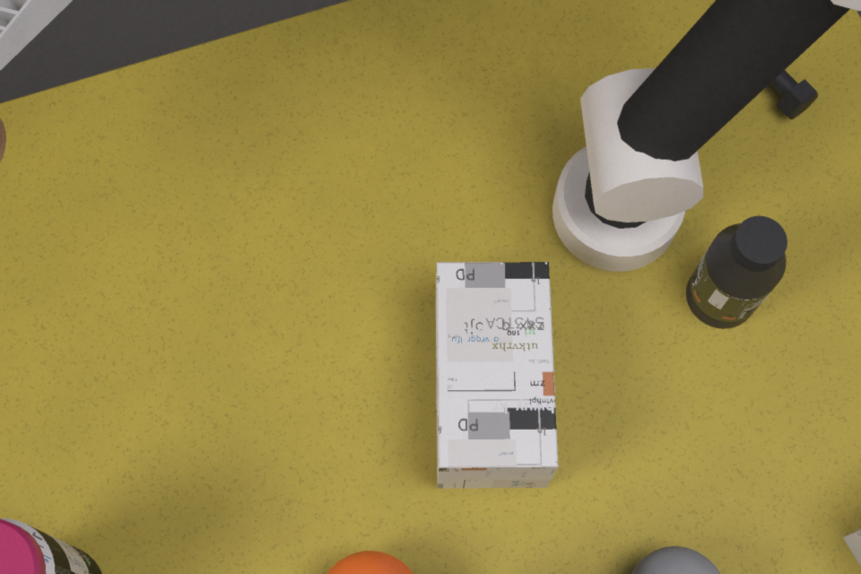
The distance between the lens and the box at (494,376) is 0.680 m.
The distance between the lens and the bottle at (737,272) is 0.691 m.
The distance between the lens and the point at (636,110) is 0.647 m.
